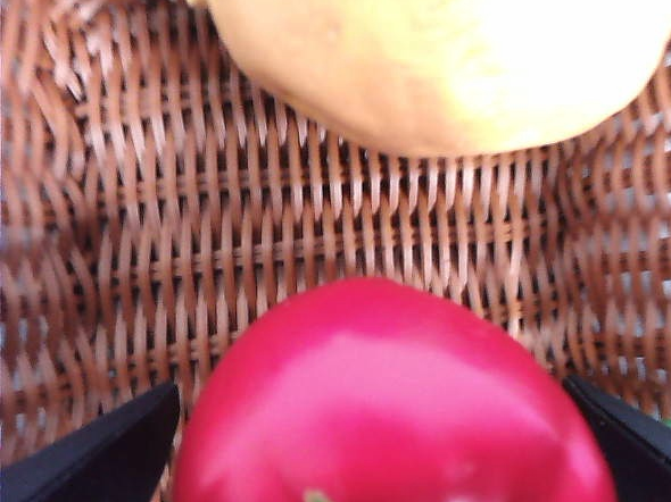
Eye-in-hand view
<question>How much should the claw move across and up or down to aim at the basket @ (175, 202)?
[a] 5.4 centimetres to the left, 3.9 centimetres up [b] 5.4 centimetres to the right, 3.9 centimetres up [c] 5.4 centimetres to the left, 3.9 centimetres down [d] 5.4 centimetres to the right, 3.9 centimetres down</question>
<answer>a</answer>
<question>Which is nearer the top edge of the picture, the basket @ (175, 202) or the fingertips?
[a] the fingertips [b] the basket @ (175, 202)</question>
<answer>b</answer>
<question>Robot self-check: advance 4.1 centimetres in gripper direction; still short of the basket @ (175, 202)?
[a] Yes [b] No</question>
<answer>b</answer>
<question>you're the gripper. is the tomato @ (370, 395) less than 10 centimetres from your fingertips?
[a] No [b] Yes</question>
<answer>b</answer>
